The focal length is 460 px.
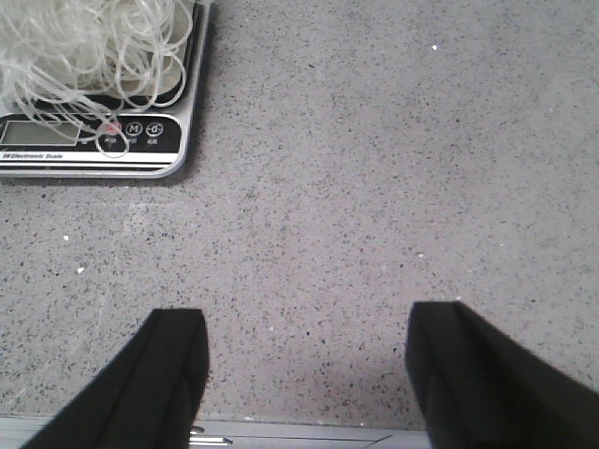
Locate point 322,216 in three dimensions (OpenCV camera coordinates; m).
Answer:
(0.018, 0.002, 0.318)

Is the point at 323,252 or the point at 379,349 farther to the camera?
the point at 323,252

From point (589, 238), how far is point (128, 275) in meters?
0.303

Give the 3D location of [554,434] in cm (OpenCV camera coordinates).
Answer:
(3.7, 3.2, 6.6)

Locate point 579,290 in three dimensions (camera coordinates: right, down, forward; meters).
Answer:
(0.177, 0.048, 0.291)

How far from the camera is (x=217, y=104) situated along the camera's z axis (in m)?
0.368

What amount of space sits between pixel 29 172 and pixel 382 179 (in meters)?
0.243

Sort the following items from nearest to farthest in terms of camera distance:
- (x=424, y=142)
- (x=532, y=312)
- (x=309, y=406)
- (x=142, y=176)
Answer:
(x=309, y=406) < (x=532, y=312) < (x=142, y=176) < (x=424, y=142)

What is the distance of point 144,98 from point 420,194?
0.207 metres

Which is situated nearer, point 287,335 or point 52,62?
point 287,335

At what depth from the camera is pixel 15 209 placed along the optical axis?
0.323 m

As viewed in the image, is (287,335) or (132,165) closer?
(287,335)

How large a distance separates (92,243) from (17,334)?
68 mm

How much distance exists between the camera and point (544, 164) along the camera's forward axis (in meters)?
0.338

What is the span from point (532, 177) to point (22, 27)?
14.52 inches

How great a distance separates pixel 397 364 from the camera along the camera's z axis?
0.270 meters

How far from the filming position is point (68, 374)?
26.8 cm

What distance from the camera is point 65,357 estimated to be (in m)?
0.273

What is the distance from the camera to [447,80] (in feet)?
1.246

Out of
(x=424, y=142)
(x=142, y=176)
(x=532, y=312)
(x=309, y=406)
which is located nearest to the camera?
(x=309, y=406)

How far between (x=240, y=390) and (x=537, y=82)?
1.079 feet

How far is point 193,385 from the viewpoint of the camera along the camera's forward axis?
3.78 inches

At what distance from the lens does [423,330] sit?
0.318 feet
